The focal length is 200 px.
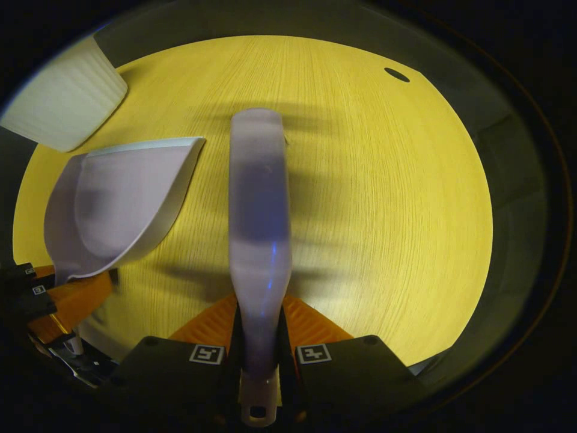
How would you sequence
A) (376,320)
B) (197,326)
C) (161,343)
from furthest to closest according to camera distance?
(376,320), (197,326), (161,343)

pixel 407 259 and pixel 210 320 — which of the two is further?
pixel 407 259

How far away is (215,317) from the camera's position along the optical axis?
9.5 centimetres

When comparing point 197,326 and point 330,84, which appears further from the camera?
point 330,84

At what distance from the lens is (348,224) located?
15.8 cm

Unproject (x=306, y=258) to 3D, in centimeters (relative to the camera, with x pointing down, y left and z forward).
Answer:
(3.7, -1.5, 14.7)

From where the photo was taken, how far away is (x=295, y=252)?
147mm

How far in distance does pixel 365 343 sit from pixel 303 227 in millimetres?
106

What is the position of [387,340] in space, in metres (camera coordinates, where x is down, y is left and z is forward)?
(0.143, -0.114, 0.141)

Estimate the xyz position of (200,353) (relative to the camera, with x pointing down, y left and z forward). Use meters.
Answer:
(0.067, 0.034, 0.055)

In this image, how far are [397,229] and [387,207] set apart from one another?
25 millimetres

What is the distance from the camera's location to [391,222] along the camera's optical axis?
0.159 meters

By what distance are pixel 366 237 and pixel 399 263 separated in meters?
0.048

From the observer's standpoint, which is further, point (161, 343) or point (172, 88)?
point (172, 88)

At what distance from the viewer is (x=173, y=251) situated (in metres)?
0.139

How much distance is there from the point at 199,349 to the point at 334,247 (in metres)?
0.126

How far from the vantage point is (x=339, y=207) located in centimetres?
15.9

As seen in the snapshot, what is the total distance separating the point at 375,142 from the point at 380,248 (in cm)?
11.8

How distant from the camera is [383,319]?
146mm

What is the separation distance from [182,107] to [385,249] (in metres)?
0.267

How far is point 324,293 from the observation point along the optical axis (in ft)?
0.479

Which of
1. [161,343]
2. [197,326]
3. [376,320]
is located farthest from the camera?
[376,320]

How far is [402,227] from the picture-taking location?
0.160 m
